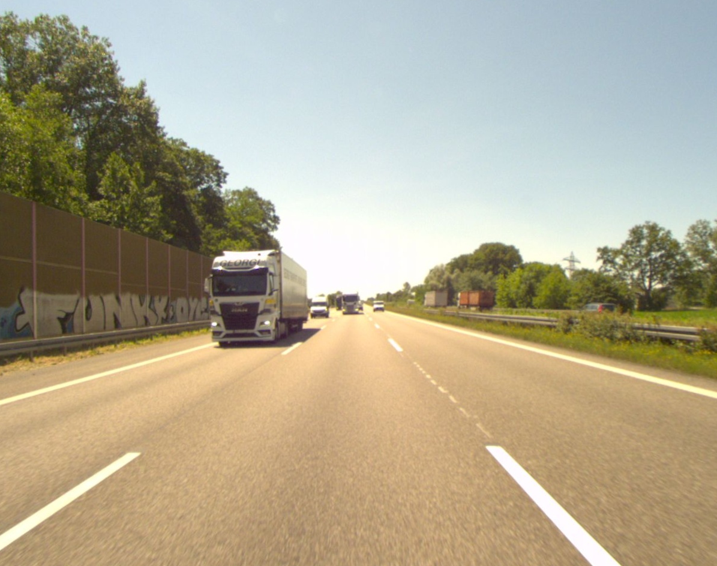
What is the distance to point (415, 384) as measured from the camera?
424 inches

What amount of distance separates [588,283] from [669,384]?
71.7 m

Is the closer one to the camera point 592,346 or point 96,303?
point 592,346

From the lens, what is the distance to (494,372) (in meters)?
12.2

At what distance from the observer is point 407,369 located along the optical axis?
44.2ft

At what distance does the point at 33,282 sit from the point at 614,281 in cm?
7387

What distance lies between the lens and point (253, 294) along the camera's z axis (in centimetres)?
2158

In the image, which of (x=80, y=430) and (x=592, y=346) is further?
(x=592, y=346)

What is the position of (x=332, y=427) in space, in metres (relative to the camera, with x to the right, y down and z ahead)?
(-0.36, 1.96, 7.24)

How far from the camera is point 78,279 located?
83.3ft

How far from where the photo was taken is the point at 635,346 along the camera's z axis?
1526 centimetres

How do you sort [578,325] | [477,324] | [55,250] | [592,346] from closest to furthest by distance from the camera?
[592,346]
[578,325]
[55,250]
[477,324]

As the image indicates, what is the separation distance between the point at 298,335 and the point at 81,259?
1106 cm

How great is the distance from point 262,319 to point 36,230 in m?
9.92

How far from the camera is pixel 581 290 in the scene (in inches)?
3034

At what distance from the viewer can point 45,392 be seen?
36.7 ft

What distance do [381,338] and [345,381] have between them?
41.6 ft

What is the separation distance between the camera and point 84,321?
2580 cm

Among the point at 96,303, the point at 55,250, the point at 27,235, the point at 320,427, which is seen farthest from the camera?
the point at 96,303

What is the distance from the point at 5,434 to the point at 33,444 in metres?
0.92

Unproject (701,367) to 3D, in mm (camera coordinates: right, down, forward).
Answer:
(6896, 1712, 10947)

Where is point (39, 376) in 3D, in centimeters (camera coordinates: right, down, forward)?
(-828, 246, 1401)
